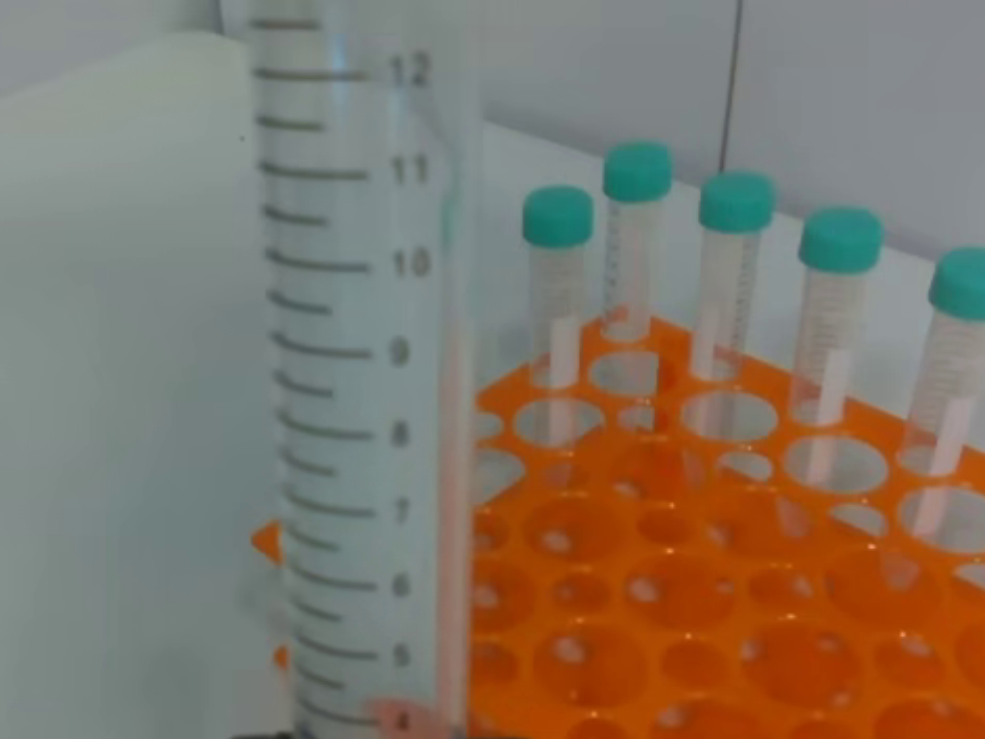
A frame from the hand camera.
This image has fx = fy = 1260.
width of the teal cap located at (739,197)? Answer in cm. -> 2.0 centimetres.
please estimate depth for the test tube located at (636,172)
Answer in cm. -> 38.4 centimetres.
